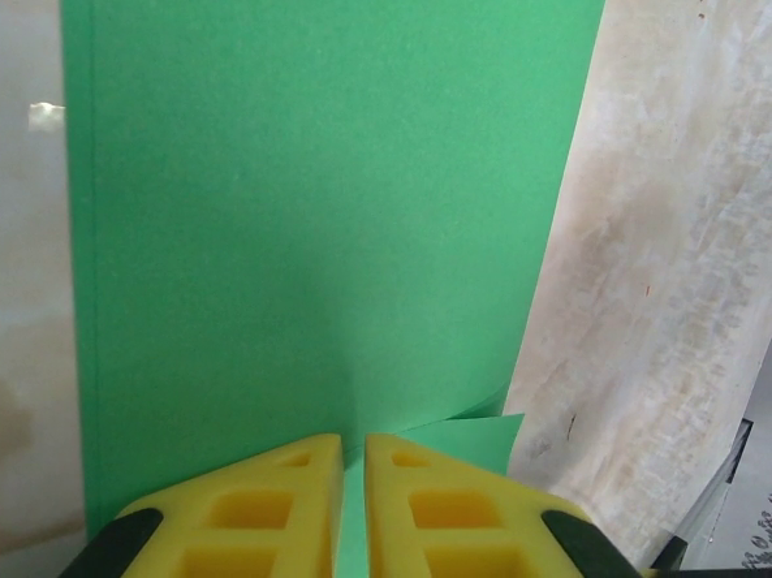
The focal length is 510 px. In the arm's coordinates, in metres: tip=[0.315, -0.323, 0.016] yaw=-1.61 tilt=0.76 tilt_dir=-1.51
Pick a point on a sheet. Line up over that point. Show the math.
Sheet: at (330, 214)
Going straight down, the gripper lands at: (344, 451)
Offset right in the image ≈ -0.003 m
Offset up in the image ≈ 0.046 m
Image right, in the arm's axes = (cos(yaw), sin(yaw)) = (cos(-1.61), sin(-1.61)) = (-0.039, -0.999)
Image up, in the arm's axes = (-sin(yaw), cos(yaw)) = (0.999, -0.039)
Move = offset right × image right + offset up × image up = -0.003 × (-0.039, -0.999) + 0.046 × (0.999, -0.039) = (0.046, 0.001) m
Target = tip + move = (0.315, -0.323) + (0.046, 0.001) = (0.361, -0.322) m
Length of the move = √(0.046² + 0.001²) = 0.046 m
Already lined up (within 0.02 m)? 0.046 ≥ 0.02, so no
